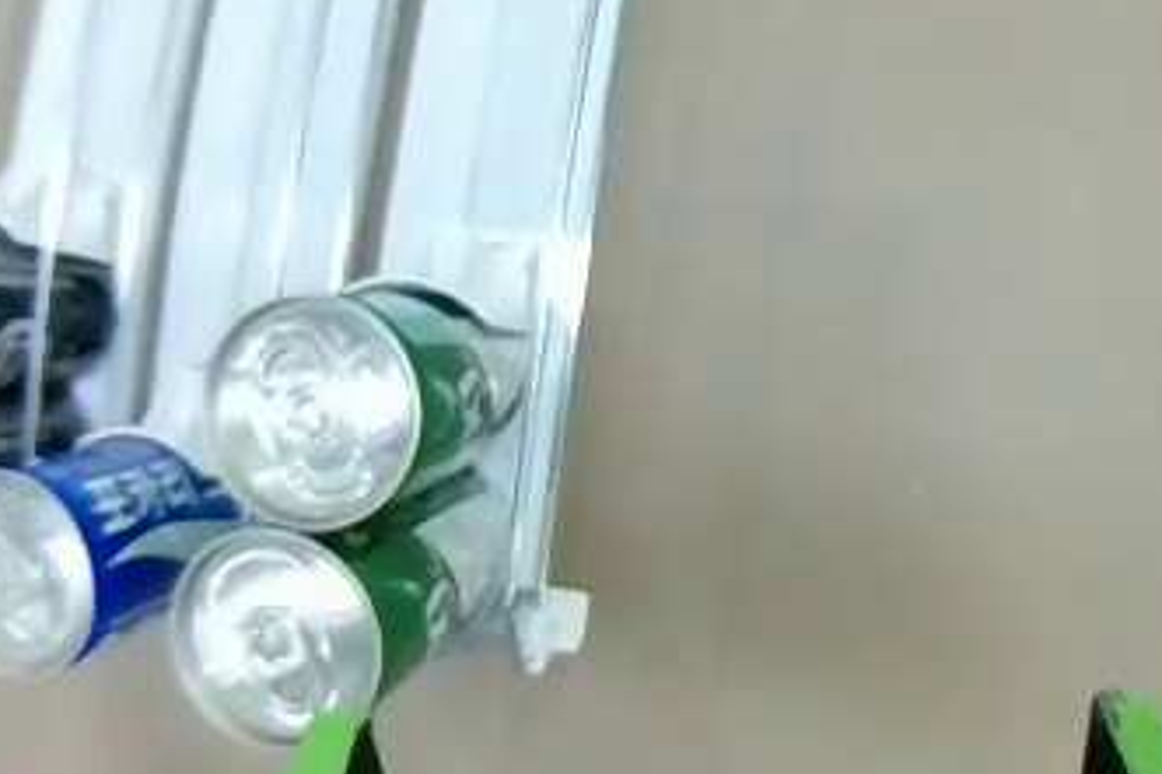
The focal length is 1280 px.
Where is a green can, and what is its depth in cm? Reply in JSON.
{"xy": [348, 401], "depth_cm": 26.2}
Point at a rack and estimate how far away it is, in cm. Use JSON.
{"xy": [215, 106], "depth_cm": 39.7}
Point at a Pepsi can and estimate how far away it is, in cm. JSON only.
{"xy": [57, 551], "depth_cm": 26.5}
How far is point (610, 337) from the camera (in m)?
0.402
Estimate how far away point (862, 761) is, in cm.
40.3
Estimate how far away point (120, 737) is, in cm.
41.1
